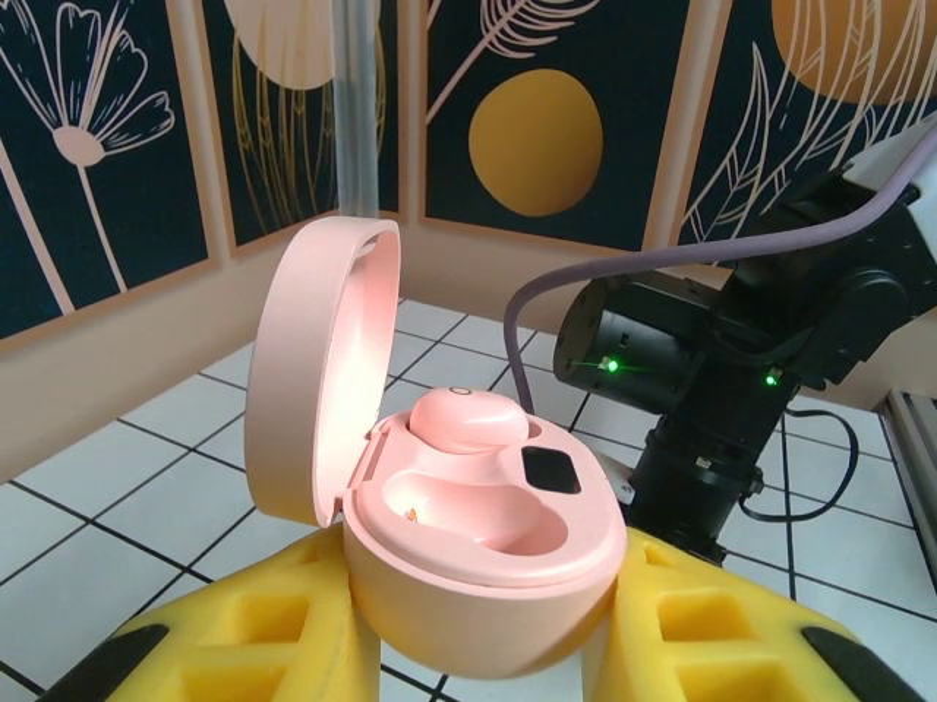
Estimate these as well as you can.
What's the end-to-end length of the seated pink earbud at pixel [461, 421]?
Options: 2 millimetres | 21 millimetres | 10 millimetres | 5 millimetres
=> 21 millimetres
